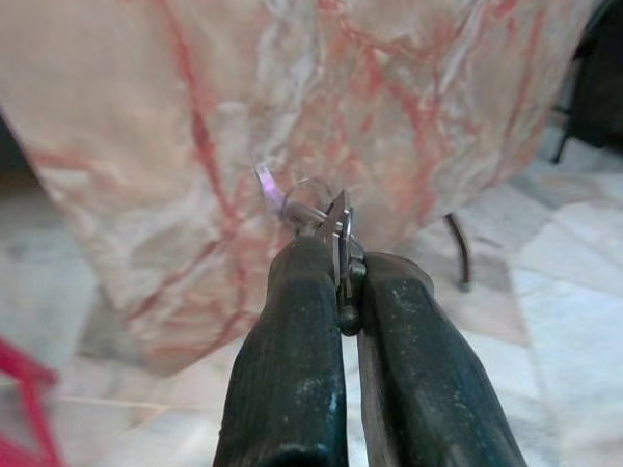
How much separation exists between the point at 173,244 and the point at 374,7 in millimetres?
319

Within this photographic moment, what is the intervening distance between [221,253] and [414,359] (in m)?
0.442

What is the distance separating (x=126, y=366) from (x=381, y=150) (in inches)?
25.80

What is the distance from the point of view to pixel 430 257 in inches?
40.65

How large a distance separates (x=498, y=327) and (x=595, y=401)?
0.210 meters

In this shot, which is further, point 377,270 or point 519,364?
point 519,364

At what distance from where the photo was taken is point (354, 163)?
547mm

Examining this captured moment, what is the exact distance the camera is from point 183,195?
40.6 cm

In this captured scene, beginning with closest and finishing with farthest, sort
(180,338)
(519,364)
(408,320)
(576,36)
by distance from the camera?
(408,320) < (180,338) < (576,36) < (519,364)

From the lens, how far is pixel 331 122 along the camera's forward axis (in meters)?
0.480

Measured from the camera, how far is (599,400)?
2.589ft

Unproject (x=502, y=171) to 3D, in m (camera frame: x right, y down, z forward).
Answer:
(0.386, -0.125, 0.849)

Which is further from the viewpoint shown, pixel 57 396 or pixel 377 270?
pixel 57 396

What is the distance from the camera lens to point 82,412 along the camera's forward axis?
2.576ft

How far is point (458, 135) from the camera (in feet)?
2.196

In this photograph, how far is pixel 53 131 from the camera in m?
0.315

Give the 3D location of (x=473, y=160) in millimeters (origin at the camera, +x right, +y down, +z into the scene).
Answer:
(291, -131, 752)

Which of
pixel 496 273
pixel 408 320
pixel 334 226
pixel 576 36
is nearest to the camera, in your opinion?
pixel 408 320

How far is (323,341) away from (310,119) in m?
0.421

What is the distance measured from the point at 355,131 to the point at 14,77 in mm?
344

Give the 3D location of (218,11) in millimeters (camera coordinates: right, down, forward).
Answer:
(-75, -179, 339)

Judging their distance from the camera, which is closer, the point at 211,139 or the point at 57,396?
the point at 211,139

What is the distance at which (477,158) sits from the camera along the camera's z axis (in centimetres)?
75.5
